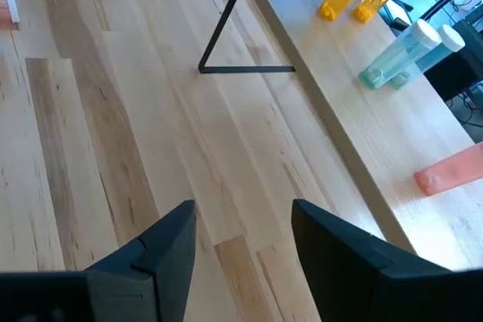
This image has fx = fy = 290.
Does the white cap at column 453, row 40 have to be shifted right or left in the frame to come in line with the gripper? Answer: left
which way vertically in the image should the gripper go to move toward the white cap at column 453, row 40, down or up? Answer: up
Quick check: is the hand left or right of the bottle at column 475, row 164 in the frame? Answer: left
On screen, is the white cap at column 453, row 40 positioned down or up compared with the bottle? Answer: up
